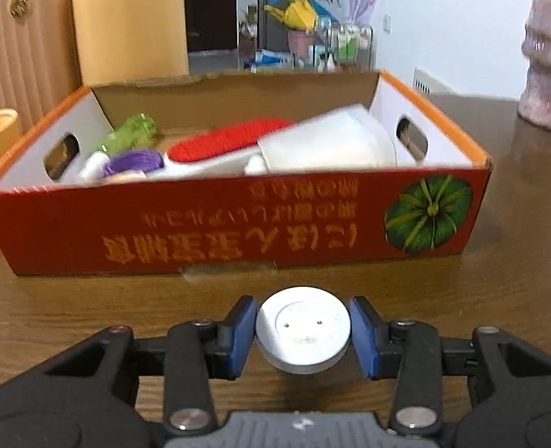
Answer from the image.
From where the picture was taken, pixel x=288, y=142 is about 26.3 cm away.
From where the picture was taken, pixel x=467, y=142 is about 23.0 cm away.
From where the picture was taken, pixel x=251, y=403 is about 16.8 cm away.
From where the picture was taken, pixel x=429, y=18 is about 121.8 cm away.
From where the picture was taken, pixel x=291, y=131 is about 27.2 cm away.
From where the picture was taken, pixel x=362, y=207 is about 21.4 cm away.
